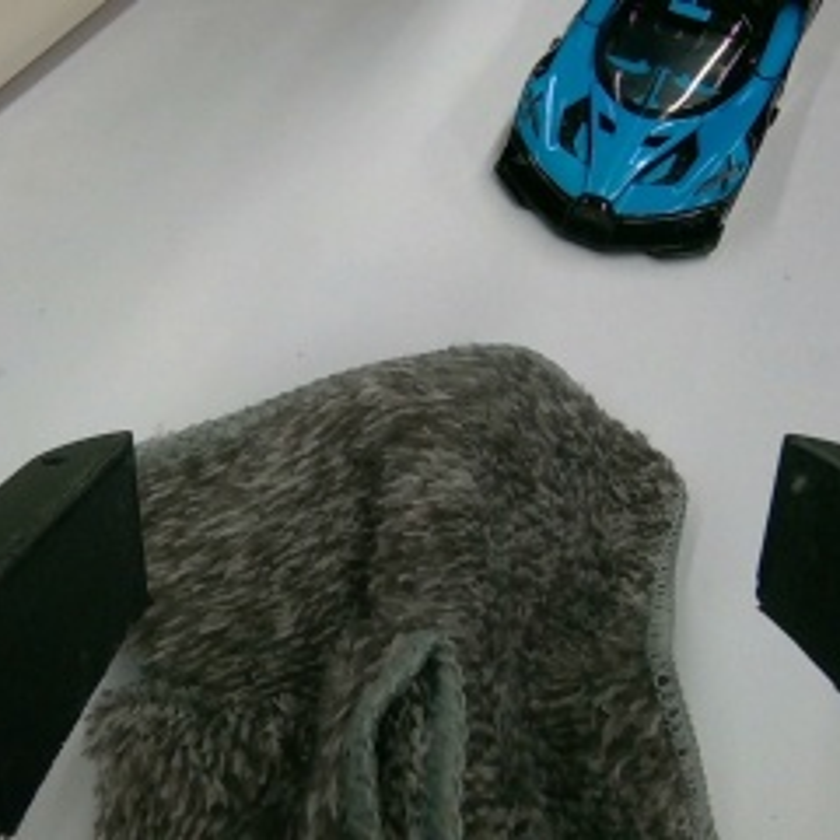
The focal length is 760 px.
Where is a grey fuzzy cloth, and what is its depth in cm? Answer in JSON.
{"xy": [407, 684], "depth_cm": 9.6}
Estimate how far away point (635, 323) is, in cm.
20.5
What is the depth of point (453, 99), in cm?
24.7
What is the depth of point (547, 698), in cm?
14.0
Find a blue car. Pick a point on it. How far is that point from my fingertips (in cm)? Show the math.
Where the fingertips would meet: at (450, 470), depth: about 11.4 cm
Blue car: at (649, 96), depth: about 21.3 cm
Ahead = object depth - fingertip depth = 21.3 - 11.4 = 9.9 cm
Right of the fingertips: about 6.5 cm
Down from the fingertips: about -9.9 cm
Distance = sqrt(ahead^2 + right^2 + down^2) = sqrt(9.9^2 + 6.5^2 + (-9.9)^2) = 15.4 cm
